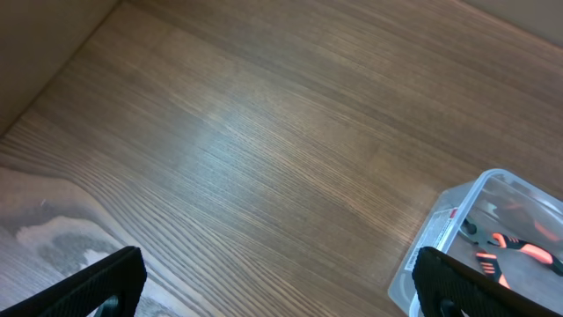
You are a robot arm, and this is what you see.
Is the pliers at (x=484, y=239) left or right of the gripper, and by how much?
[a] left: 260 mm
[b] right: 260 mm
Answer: [b] right: 260 mm
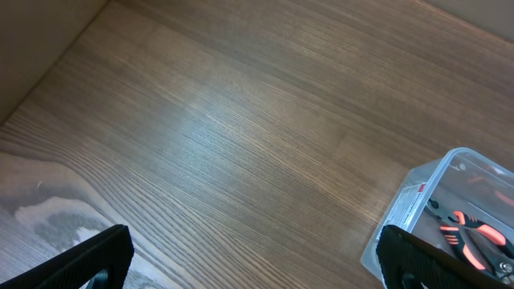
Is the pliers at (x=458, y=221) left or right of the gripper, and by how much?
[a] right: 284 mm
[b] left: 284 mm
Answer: [a] right: 284 mm
